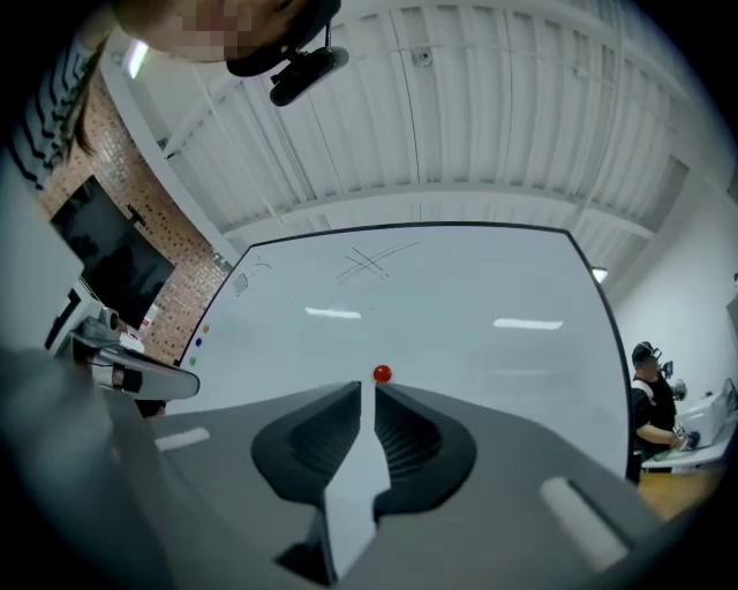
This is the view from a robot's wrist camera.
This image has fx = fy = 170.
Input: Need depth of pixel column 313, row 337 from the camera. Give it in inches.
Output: 13.7 inches.
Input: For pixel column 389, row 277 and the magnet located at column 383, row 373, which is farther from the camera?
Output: Pixel column 389, row 277.
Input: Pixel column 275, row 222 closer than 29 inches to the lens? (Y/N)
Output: N.
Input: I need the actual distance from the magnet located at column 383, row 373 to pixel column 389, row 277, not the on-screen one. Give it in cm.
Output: 21.0 centimetres.
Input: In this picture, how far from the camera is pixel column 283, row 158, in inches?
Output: 53.5 inches.
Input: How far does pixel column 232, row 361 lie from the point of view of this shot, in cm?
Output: 35.8 centimetres.
